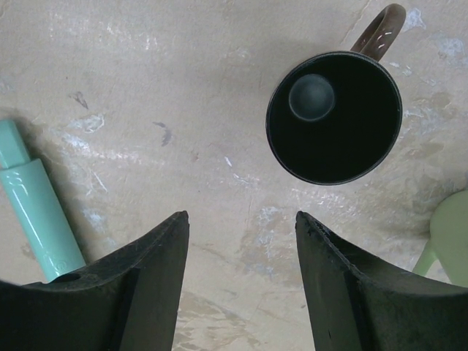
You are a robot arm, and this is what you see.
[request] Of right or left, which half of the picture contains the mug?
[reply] Right
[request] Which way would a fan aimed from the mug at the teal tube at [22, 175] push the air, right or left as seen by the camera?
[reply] Left
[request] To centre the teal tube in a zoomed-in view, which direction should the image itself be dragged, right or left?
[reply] Right
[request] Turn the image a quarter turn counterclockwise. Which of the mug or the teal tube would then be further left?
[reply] The mug
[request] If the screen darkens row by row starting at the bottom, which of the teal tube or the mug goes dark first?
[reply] The teal tube
